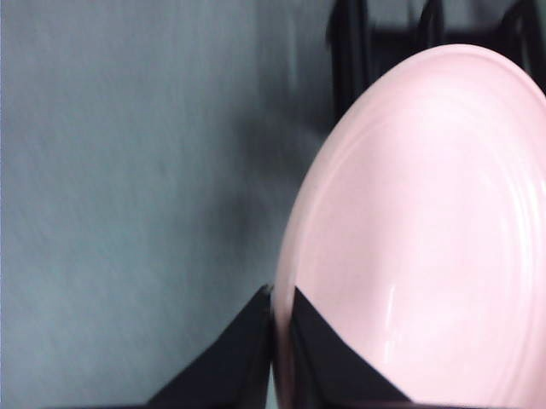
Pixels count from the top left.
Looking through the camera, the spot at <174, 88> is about 357 millimeters away.
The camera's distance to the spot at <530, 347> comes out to 209 millimeters.
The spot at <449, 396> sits 175 millimeters from the camera.
